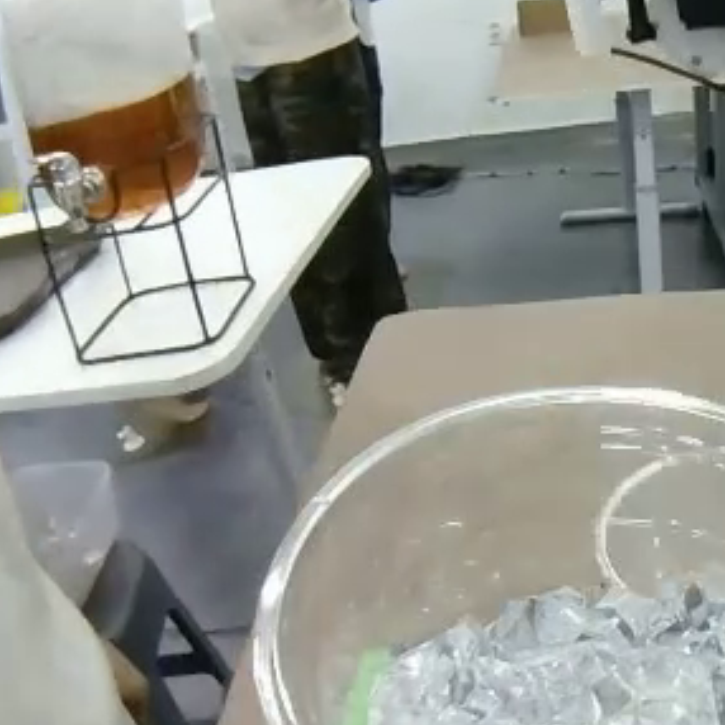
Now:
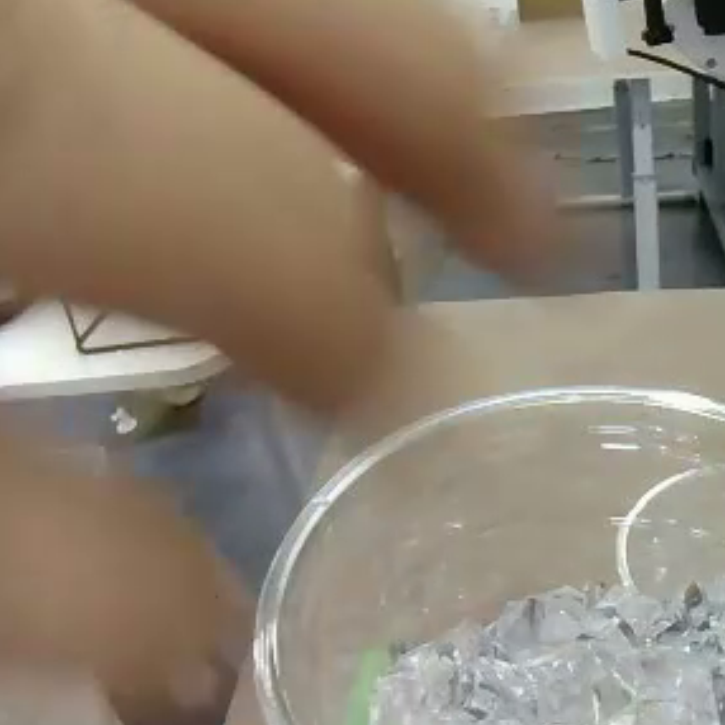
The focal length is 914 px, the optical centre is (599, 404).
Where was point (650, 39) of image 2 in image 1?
[633, 37]
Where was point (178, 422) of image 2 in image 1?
[185, 439]
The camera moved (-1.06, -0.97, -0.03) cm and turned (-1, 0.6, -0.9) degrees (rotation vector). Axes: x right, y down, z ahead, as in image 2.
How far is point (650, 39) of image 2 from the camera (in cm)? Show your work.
Same point in image 1: (633, 37)
Lens distortion: too large to triangulate
Estimated depth ≈ 47.7 cm
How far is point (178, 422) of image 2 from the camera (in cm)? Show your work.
Same point in image 1: (185, 439)
Lens distortion: too large to triangulate
Estimated depth ≈ 226.3 cm
